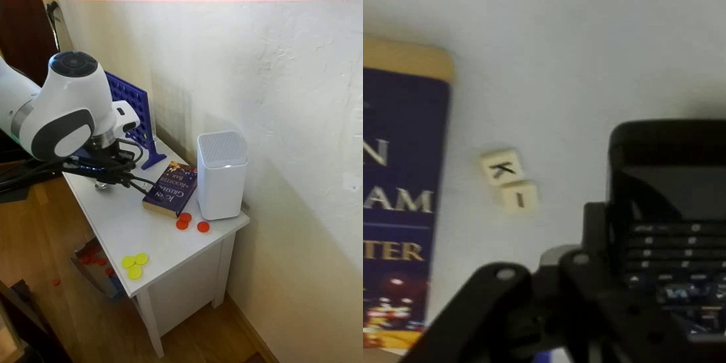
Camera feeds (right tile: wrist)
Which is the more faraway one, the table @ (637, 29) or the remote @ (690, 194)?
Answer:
the table
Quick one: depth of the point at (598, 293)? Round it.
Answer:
~10 cm
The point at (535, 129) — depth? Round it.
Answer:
~25 cm
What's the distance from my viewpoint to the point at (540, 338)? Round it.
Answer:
~12 cm
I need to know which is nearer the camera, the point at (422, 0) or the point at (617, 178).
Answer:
the point at (617, 178)
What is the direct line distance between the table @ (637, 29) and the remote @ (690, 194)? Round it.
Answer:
~11 cm
